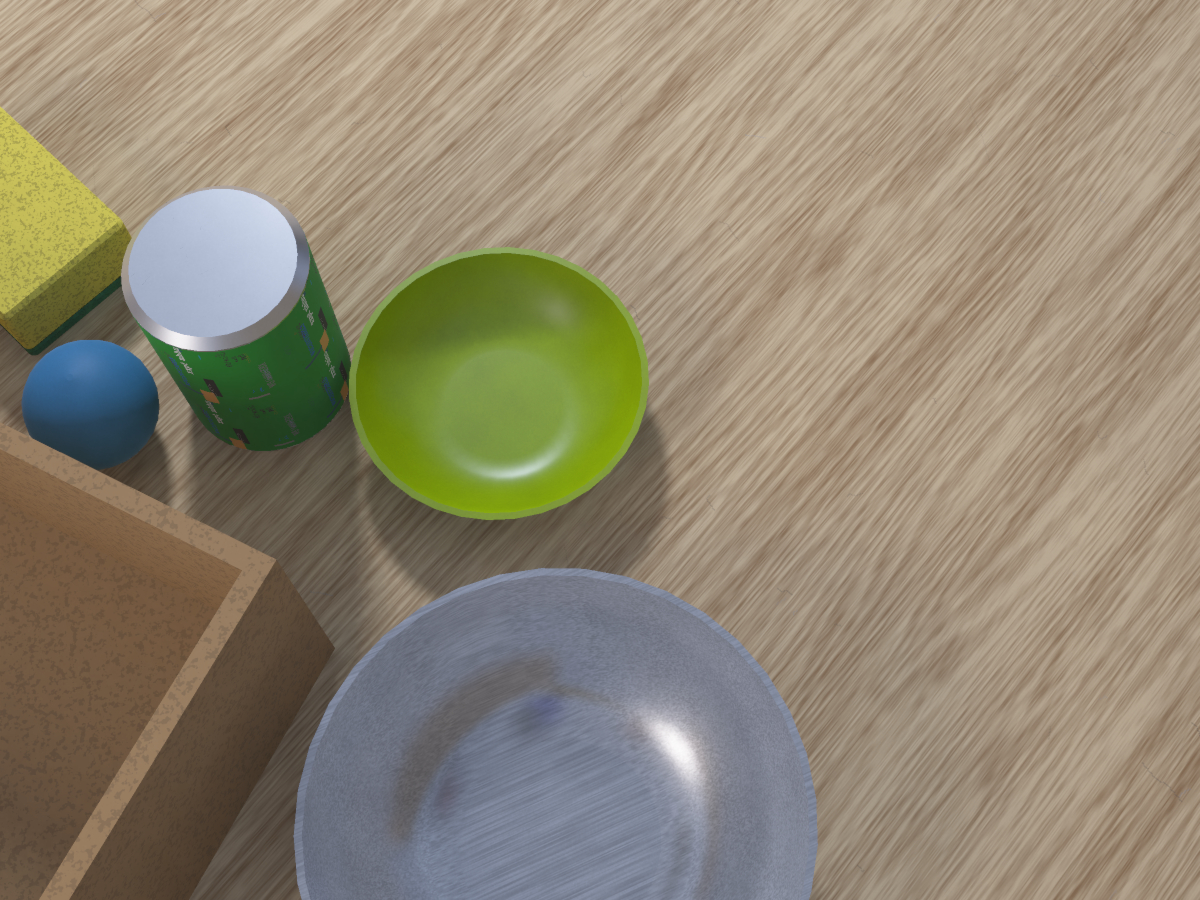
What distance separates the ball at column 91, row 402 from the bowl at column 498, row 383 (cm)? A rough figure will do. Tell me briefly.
Roughly 18 cm.
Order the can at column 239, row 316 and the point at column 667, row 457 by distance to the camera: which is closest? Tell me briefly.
It's the can at column 239, row 316.
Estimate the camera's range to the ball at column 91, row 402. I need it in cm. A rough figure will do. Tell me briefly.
The ball at column 91, row 402 sits about 64 cm away.
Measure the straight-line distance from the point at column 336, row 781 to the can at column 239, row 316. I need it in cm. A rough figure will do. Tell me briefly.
About 18 cm, straight-line.
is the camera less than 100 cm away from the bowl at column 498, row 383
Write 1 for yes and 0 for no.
1
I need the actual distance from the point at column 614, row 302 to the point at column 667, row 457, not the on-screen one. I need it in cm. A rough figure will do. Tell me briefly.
~7 cm
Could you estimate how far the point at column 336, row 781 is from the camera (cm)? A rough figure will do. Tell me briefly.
I'd estimate 59 cm.
